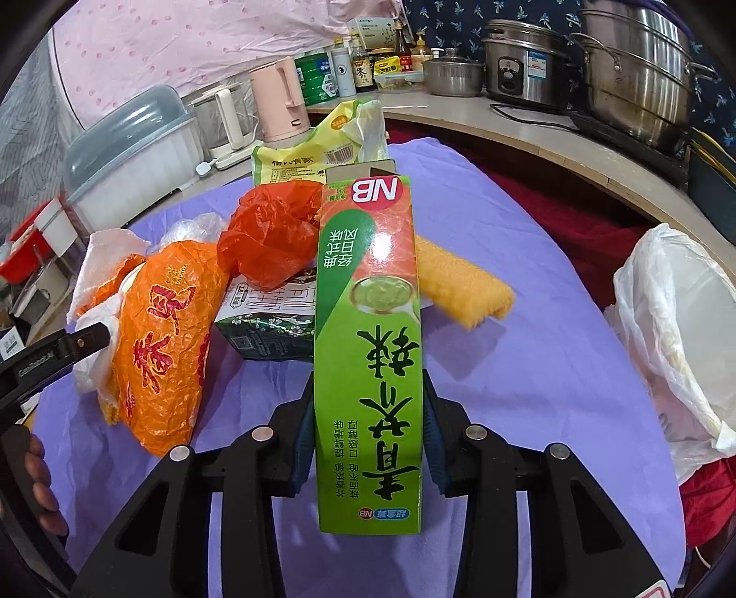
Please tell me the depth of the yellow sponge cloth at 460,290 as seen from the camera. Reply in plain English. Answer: In camera coordinates, the yellow sponge cloth at 460,290 has a depth of 129mm.
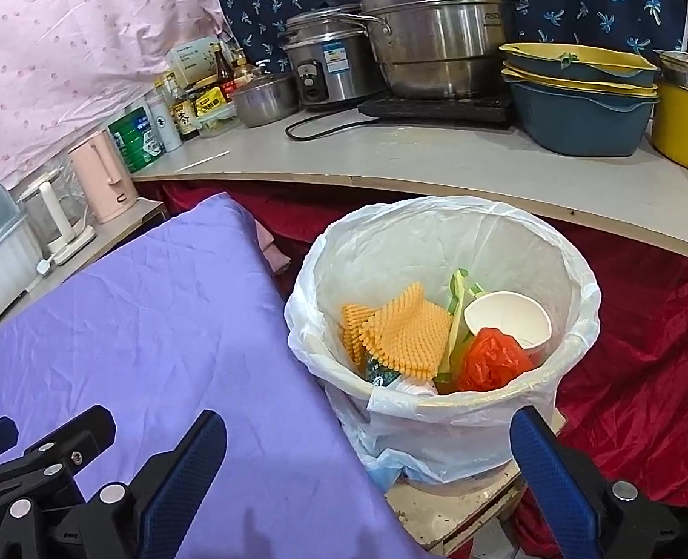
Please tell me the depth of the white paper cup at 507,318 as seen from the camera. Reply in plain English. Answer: In camera coordinates, the white paper cup at 507,318 has a depth of 301mm.
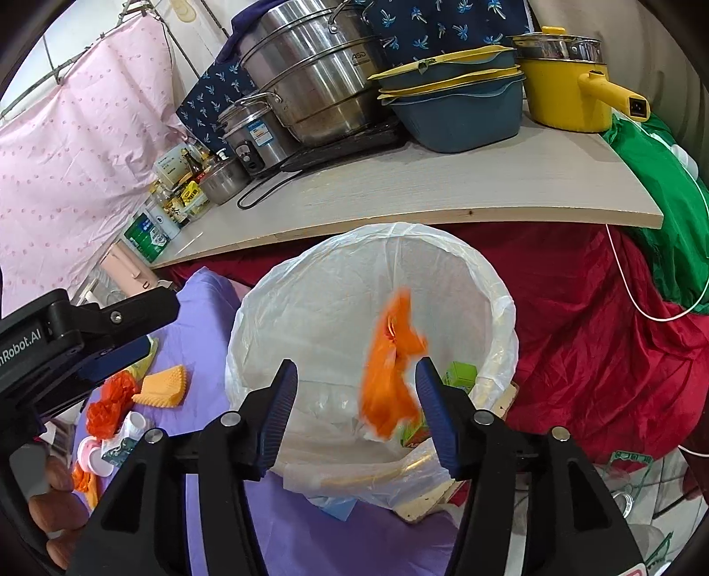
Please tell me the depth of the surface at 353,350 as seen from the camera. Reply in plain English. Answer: In camera coordinates, the surface at 353,350 has a depth of 383mm.
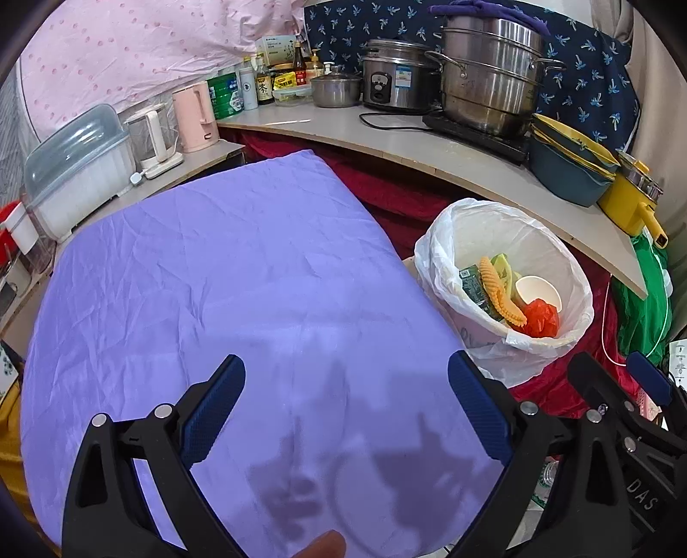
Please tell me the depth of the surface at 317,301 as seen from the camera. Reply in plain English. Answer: In camera coordinates, the surface at 317,301 has a depth of 283mm.
